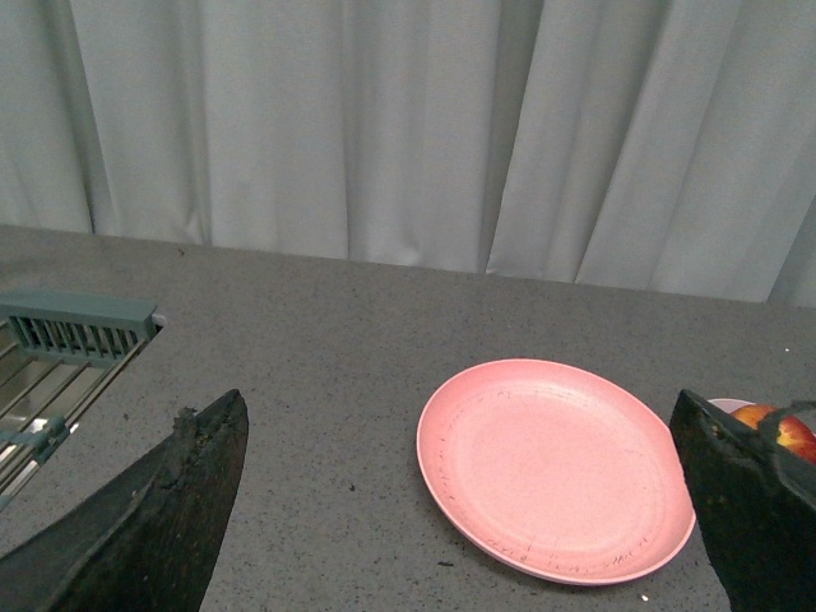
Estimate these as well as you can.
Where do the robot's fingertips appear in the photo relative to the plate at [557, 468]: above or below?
Above

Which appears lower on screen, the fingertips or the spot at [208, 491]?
The spot at [208, 491]

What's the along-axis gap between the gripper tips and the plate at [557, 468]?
233 mm

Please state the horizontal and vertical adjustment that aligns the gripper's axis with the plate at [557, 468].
Right 120 mm, down 268 mm

